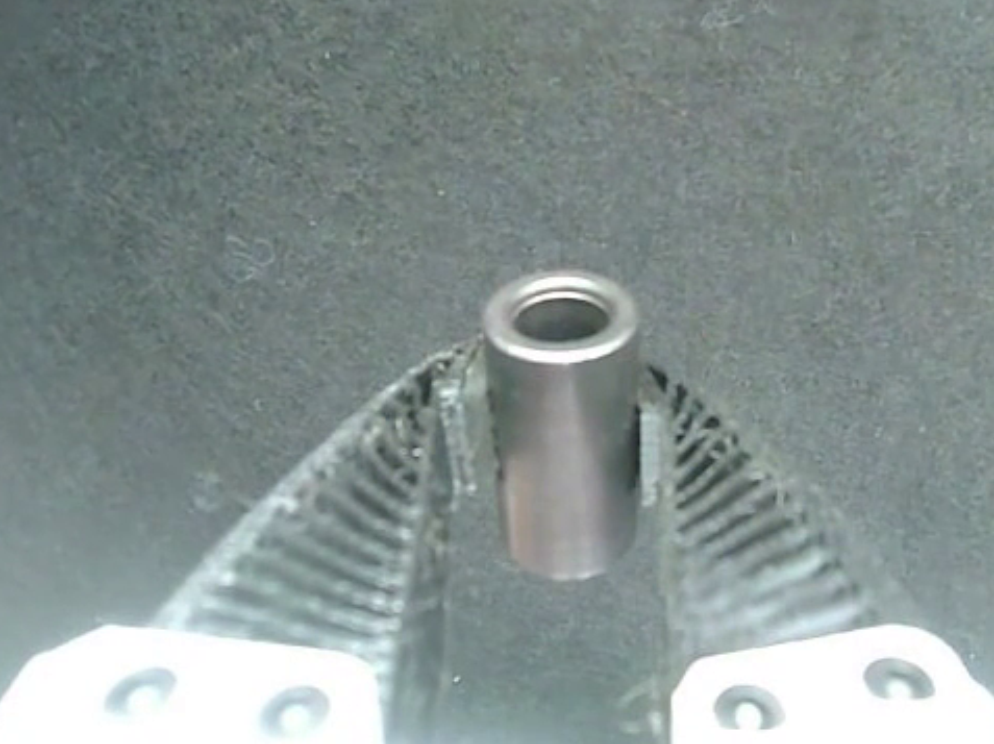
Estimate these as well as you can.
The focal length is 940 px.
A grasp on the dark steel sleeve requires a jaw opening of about 2 centimeters.
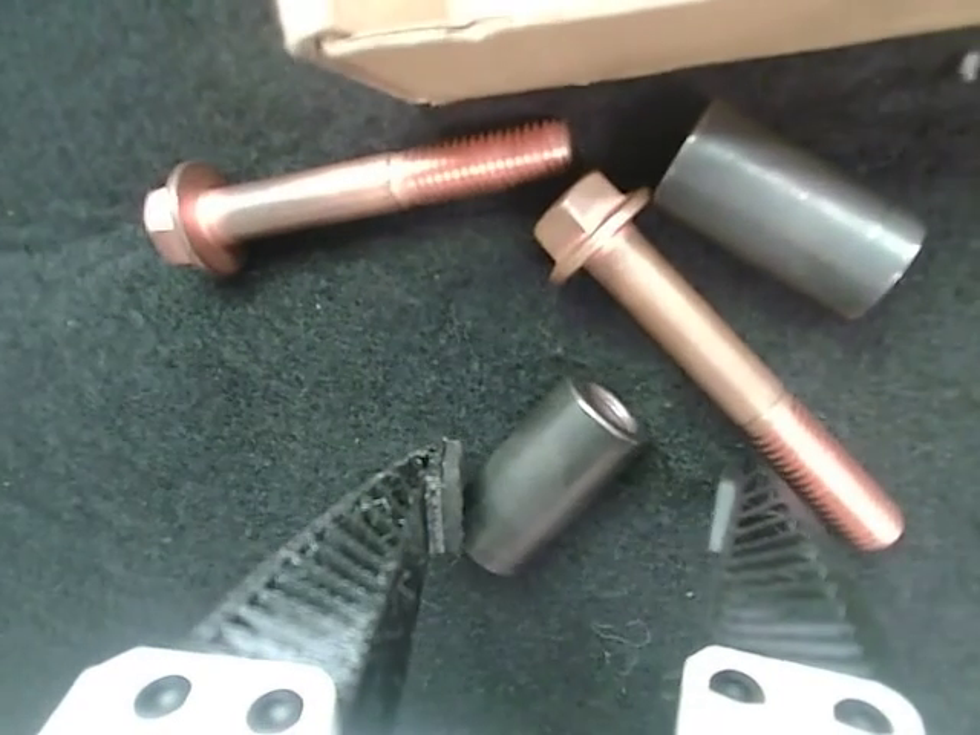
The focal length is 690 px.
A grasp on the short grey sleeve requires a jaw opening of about 2 centimeters.
